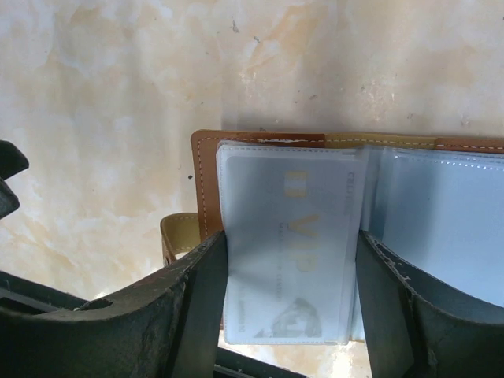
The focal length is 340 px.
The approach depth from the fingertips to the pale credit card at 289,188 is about 5 mm.
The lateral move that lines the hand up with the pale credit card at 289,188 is 1 mm to the left.
